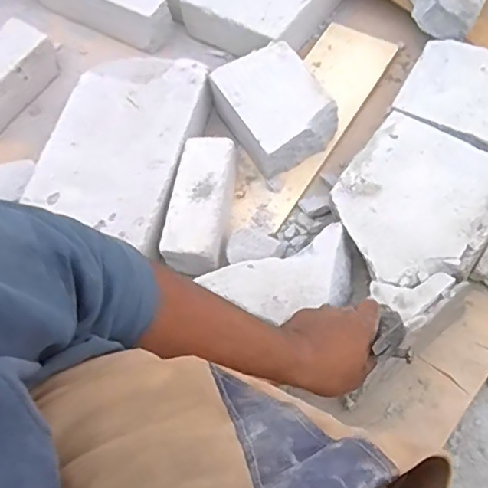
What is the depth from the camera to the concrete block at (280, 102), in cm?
88.0
